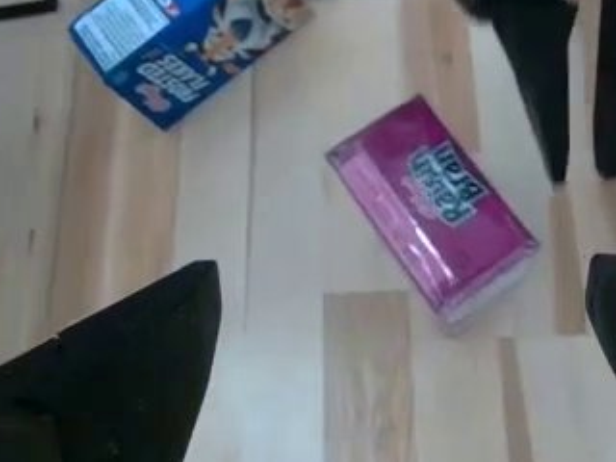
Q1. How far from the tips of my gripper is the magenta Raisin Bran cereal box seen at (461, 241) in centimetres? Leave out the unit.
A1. 10.5

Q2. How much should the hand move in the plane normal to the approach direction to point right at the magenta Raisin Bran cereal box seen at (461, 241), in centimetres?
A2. 2.9 right, 3.6 down

